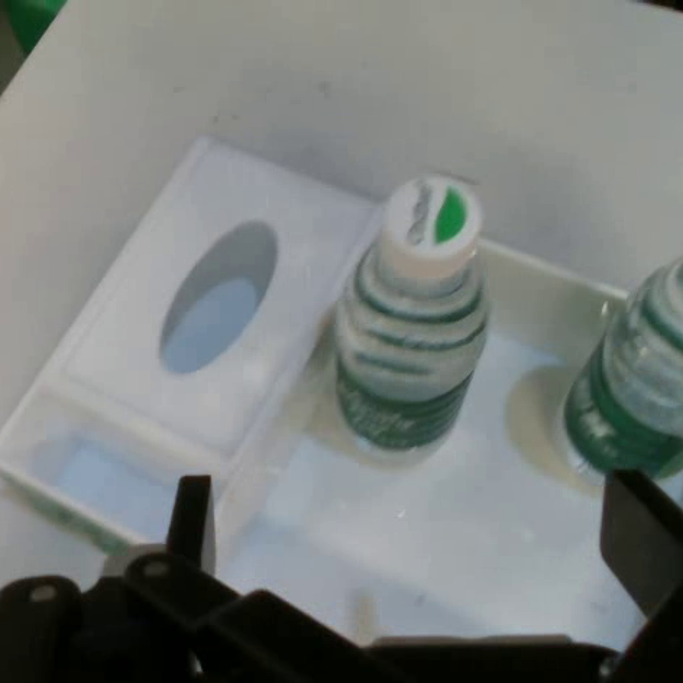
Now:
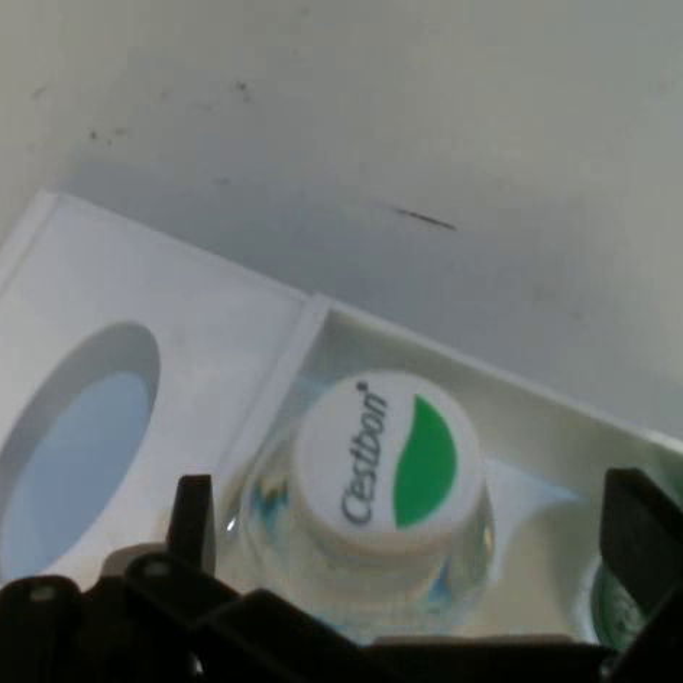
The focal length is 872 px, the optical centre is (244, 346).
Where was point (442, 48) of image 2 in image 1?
[471, 62]
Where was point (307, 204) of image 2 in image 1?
[370, 168]
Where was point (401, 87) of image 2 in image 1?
[441, 88]
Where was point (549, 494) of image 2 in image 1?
[538, 360]
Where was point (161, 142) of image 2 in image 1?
[264, 124]
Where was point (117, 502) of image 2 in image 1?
[251, 325]
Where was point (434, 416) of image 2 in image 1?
[455, 199]
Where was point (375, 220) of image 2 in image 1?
[420, 179]
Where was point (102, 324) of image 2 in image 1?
[238, 221]
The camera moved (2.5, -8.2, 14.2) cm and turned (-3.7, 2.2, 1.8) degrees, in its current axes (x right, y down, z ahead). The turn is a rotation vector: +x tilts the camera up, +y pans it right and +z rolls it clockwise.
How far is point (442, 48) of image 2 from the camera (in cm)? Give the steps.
Match in image 1: (471, 62)
Lens distortion: small
Corrected for the turn = (471, 62) rotated by (3.7, -2.2, -1.8) degrees = (430, -5)
Disparity in y = -5 - 48 = -53 px
Pixels from centre = -5 - 346 = -351 px
Depth = (focal length * move down - pixels from centre * move ahead) / disparity = (872 * (-8.2) - (-351) * 14.2) / (-53) = (-7150.4 - (-4984.2)) / (-53) = -2166.2 / (-53) = 40.9 cm
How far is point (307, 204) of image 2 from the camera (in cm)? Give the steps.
Match in image 1: (370, 168)
Lens distortion: small
Corrected for the turn = (370, 168) rotated by (3.7, -2.2, -1.8) degrees = (331, 106)
Disparity in y = 106 - 204 = -98 px
Pixels from centre = 106 - 346 = -240 px
Depth = (focal length * move down - pixels from centre * move ahead) / disparity = (872 * (-8.2) - (-240) * 14.2) / (-98) = (-7150.4 - (-3408)) / (-98) = -3742.4 / (-98) = 38.2 cm
